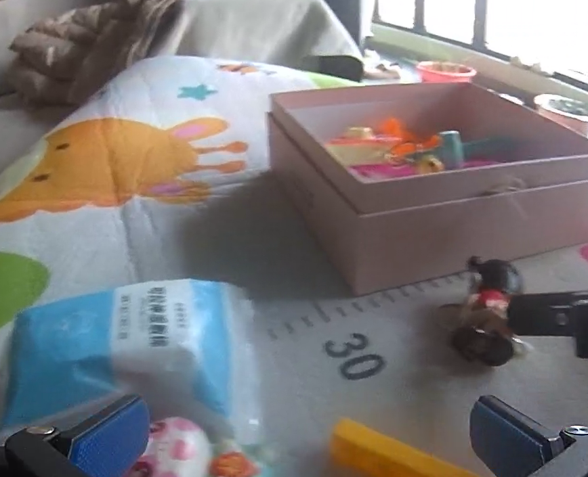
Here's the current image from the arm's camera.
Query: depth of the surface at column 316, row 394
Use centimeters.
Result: Somewhere near 22 centimeters.
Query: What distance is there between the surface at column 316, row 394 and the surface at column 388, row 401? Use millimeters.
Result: Estimated: 33 millimeters.
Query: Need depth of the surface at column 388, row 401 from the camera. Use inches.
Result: The surface at column 388, row 401 sits about 9 inches away.
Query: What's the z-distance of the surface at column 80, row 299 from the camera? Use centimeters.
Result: Estimated at 22 centimeters.
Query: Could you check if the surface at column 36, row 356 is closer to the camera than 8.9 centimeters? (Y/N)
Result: N
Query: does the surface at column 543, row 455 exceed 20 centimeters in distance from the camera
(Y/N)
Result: N
